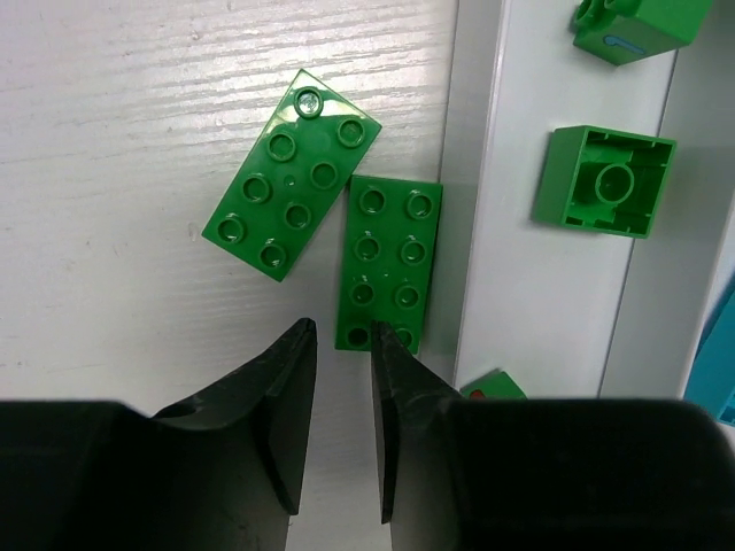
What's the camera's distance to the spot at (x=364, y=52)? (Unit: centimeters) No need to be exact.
It's about 15cm away.
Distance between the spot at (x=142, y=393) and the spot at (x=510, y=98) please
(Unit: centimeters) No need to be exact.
approx 17cm
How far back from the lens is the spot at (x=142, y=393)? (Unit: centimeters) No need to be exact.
17cm.
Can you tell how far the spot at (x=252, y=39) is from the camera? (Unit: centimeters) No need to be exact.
Looks like 14cm.
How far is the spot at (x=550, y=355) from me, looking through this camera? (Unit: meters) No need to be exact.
Maybe 0.18m.
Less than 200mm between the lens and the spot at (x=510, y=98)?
Yes
